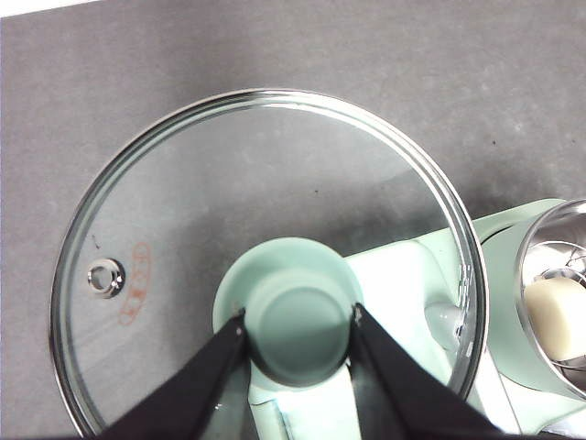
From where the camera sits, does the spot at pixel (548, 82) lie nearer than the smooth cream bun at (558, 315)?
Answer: No
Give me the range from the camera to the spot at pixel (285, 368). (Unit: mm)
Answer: 100 millimetres
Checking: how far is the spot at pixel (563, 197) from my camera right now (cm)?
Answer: 48.8 centimetres
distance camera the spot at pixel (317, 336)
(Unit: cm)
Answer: 10.2 centimetres
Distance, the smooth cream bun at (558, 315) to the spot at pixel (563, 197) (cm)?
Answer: 22.4 centimetres
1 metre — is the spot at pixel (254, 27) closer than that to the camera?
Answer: Yes
